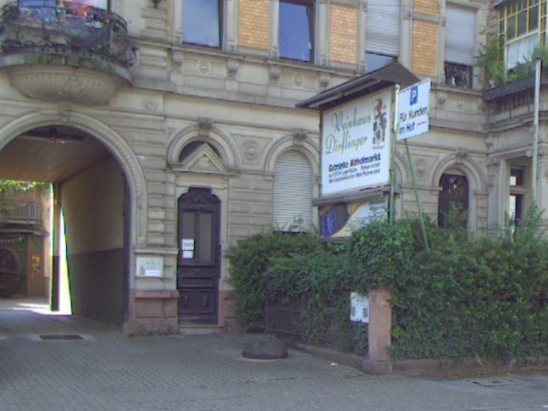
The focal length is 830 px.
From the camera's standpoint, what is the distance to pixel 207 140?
18.5m

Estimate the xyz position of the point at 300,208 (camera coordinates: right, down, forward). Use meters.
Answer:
(0.62, 0.06, 19.20)

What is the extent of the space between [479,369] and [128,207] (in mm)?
8136

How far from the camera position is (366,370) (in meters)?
12.3

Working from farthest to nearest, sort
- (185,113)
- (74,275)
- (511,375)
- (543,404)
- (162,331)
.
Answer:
(74,275) → (185,113) → (162,331) → (511,375) → (543,404)

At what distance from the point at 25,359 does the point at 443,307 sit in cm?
650

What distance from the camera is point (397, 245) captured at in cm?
1253

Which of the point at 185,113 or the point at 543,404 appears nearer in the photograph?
the point at 543,404

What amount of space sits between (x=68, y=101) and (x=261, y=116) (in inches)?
163

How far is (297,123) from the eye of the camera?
740 inches

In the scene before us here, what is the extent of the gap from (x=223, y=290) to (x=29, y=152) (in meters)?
7.78

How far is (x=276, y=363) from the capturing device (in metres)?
12.7

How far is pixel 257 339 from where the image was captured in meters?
14.0

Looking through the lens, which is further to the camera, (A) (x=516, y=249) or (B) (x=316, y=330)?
(B) (x=316, y=330)

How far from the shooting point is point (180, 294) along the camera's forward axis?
18032 mm

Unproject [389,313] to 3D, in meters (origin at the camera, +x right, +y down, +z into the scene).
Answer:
(1.79, 1.60, 12.77)

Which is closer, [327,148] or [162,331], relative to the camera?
[327,148]

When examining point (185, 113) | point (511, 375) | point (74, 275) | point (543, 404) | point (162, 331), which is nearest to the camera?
point (543, 404)

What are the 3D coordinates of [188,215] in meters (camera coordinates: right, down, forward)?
(-1.82, 0.23, 18.24)

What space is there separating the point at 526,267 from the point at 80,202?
1450 cm

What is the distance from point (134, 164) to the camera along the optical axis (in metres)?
17.4

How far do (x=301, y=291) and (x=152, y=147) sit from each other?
458cm

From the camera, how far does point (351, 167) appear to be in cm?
1417
